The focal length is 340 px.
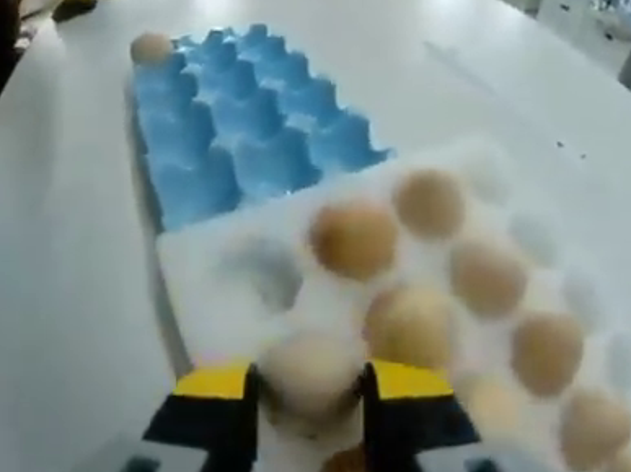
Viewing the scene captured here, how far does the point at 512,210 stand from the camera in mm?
191

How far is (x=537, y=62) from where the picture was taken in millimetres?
439

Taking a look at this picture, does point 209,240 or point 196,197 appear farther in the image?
point 196,197

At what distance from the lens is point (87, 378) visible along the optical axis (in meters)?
0.14

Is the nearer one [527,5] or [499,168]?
[499,168]

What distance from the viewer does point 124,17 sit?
1.326 ft

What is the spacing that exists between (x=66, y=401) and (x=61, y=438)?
0.073 feet

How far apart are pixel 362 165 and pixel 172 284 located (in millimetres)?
135

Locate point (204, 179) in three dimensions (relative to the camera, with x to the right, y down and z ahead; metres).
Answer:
(-0.064, -0.032, 0.188)

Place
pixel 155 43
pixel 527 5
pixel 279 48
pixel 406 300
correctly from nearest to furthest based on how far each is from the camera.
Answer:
pixel 406 300
pixel 155 43
pixel 279 48
pixel 527 5

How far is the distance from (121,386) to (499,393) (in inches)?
6.93

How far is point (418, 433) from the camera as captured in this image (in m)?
0.07

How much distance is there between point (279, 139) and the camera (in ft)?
0.68

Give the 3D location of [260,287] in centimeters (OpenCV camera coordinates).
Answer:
(-2.4, 2.3, 14.9)

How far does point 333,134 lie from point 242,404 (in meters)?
0.18

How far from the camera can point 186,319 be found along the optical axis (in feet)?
0.45

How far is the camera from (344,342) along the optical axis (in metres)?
0.13
